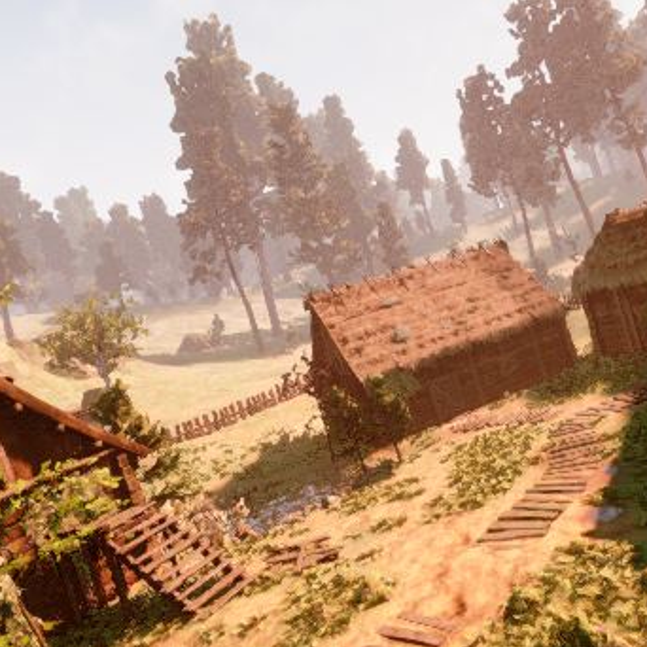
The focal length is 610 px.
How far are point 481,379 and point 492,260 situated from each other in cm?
801

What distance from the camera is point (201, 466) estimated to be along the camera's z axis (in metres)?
35.1

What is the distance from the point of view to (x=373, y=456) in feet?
91.2

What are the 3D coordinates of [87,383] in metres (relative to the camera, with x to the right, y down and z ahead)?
(-23.05, 5.89, 66.25)

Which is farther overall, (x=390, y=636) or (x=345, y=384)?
(x=345, y=384)

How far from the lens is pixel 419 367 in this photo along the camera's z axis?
2949 cm

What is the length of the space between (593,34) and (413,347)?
64.0 metres

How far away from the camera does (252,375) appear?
64.8 m

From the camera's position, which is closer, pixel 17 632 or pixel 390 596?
pixel 17 632

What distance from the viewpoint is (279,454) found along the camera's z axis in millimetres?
33282

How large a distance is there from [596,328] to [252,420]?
891 inches

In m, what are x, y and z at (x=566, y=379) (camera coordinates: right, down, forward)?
(11.26, 2.59, 26.58)

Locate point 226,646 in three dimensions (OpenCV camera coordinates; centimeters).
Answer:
(-179, 634, 1269)

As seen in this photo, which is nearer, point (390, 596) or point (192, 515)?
point (390, 596)

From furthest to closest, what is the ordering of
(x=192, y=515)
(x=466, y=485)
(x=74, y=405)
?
1. (x=74, y=405)
2. (x=192, y=515)
3. (x=466, y=485)

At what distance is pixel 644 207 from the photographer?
990 inches

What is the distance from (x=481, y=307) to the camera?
31.5 meters

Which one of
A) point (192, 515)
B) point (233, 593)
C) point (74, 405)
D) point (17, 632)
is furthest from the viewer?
point (74, 405)

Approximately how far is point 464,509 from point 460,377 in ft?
50.7

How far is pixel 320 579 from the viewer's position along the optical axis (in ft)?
46.2

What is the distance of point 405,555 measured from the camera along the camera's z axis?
13.8m

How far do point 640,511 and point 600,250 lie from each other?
1804cm

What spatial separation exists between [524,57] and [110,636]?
258ft
